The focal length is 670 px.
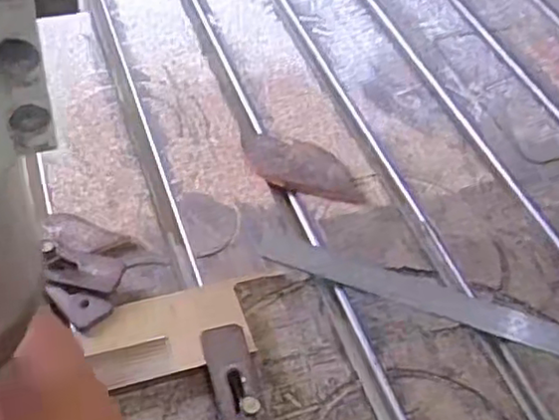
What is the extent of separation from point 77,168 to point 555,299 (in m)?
0.398

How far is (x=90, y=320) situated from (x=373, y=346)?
202 millimetres

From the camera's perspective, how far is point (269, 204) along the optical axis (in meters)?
0.563

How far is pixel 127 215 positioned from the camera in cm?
53.7

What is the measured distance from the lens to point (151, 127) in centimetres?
60.9

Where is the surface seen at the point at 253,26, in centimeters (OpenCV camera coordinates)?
(-2.9, -19.6, 71.7)

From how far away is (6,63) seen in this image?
188mm

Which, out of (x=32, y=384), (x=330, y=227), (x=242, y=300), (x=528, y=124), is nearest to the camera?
(x=32, y=384)

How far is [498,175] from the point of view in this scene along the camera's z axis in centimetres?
62.2

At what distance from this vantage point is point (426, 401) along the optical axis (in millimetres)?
470

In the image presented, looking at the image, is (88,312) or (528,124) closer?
(88,312)

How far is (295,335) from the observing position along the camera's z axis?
48.8 centimetres

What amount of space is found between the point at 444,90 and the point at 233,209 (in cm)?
27.4

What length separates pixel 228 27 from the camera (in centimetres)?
71.1

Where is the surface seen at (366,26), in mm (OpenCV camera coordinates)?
(92, -198, 733)

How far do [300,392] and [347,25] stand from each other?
1.385ft

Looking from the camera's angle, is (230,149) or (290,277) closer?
(290,277)

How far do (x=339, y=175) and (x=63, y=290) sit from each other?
0.250 metres

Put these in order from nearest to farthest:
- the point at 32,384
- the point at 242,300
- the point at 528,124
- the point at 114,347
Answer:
the point at 32,384 → the point at 114,347 → the point at 242,300 → the point at 528,124

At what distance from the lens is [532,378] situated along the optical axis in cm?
49.8

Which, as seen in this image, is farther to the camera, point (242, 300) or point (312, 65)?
point (312, 65)

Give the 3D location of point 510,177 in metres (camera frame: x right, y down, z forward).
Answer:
(0.205, -0.029, 0.621)

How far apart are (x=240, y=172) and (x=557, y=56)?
0.384 metres
